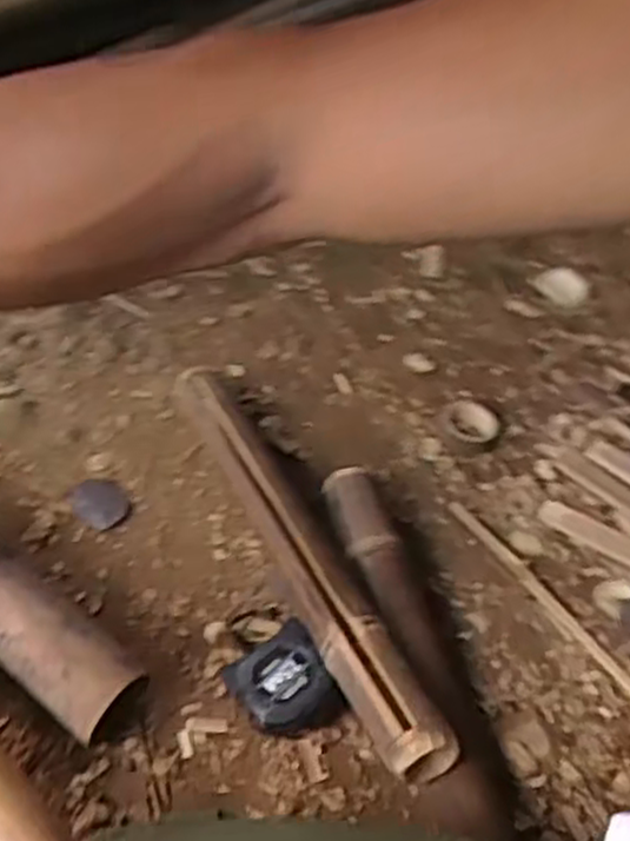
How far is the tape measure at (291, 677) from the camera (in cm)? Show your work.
Edge pixels: (257, 645), (321, 727)
Real size: about 8.7 cm
Size in pixels = sqrt((321 - 257)^2 + (727 - 645)^2) = 104 px
Focal length: about 910 px
Distance from the camera = focal length * real size / size in pixels = 910 * 8.7 / 104 = 76.1 cm
